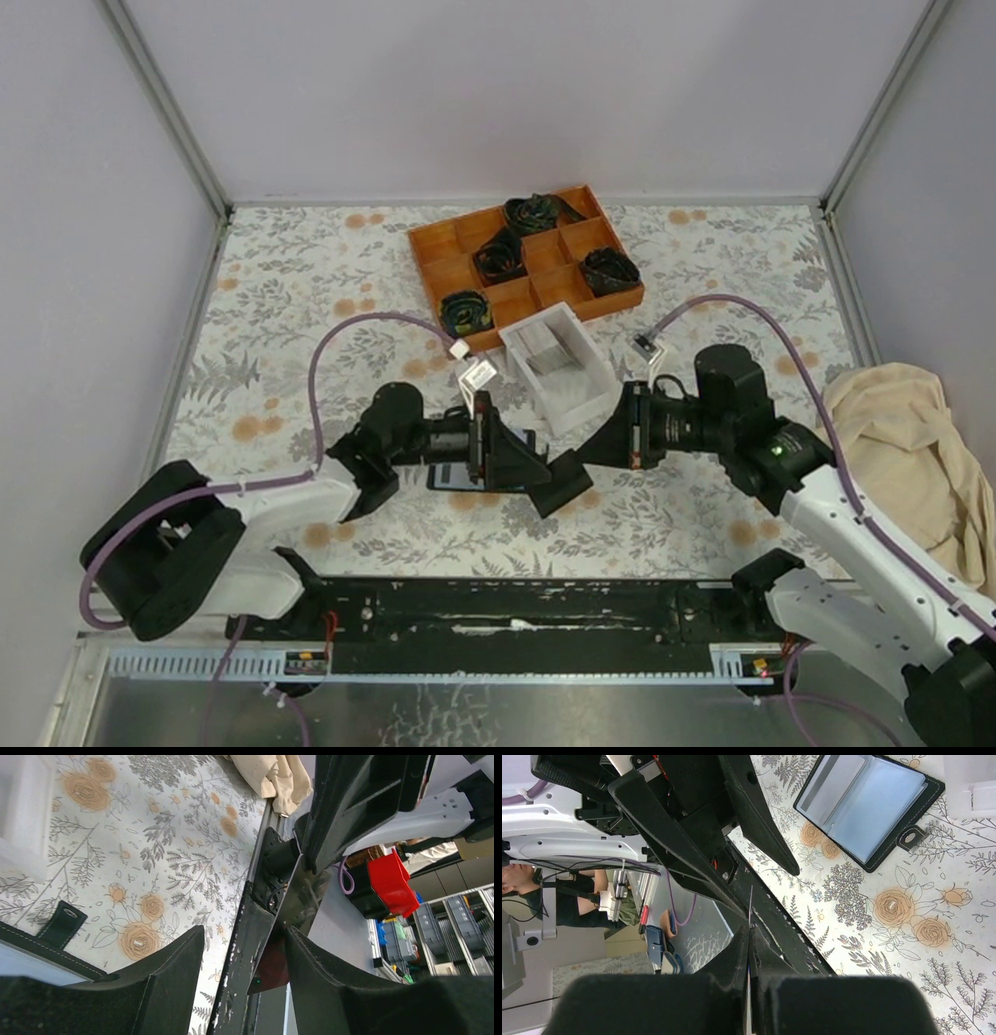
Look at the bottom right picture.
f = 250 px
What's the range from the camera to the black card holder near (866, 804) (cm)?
Maybe 28.0 cm.

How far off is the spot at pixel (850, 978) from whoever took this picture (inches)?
About 1.3 in.

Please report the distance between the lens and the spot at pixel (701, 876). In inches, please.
Depth: 7.7 in.

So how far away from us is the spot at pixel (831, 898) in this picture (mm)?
323 mm from the camera.

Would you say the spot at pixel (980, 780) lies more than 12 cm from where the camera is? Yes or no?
yes

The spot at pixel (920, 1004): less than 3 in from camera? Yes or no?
yes

